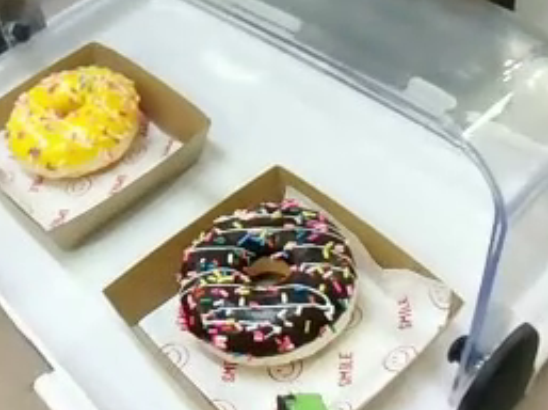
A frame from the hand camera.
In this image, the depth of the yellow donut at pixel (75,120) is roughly 48.5 cm.
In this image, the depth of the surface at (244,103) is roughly 53.1 cm.
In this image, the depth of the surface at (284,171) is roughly 44.7 cm.
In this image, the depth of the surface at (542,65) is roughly 29.1 cm.
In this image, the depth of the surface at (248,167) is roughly 49.1 cm.
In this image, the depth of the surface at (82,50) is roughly 54.4 cm.
